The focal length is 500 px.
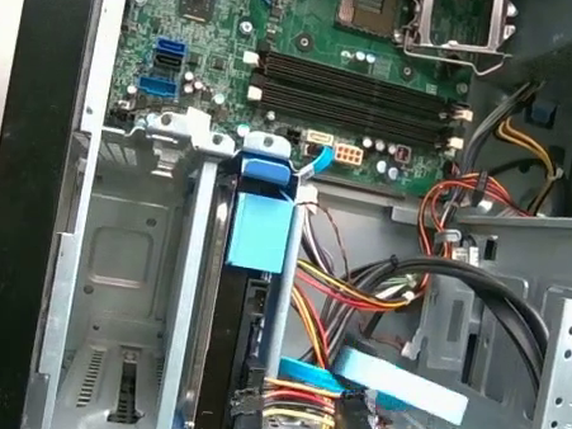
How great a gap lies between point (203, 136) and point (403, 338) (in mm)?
261

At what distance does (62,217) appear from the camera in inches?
6.04

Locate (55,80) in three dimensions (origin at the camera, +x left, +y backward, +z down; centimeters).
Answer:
(6.9, -14.7, -4.0)

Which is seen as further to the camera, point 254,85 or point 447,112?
point 447,112

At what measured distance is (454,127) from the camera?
0.346 metres

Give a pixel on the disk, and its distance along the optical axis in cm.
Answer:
(237, 317), 18.6 cm

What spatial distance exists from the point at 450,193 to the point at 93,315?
0.258 meters

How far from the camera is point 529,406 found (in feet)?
0.857

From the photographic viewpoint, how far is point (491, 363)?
0.364 m

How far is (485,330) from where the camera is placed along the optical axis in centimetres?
37.5

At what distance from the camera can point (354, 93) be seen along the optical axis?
1.118 feet

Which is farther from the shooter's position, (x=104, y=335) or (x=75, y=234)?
(x=104, y=335)

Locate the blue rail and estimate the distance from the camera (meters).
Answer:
(260, 235), 0.184 meters

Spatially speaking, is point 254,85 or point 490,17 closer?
point 254,85

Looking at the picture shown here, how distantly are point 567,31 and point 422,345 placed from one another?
20.8 centimetres

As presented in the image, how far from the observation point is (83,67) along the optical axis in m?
0.153

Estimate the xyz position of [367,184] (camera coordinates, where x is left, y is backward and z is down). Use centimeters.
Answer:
(-5.7, -36.0, -2.1)

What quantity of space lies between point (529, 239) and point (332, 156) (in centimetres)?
12.7

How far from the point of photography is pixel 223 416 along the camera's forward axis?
7.23 inches
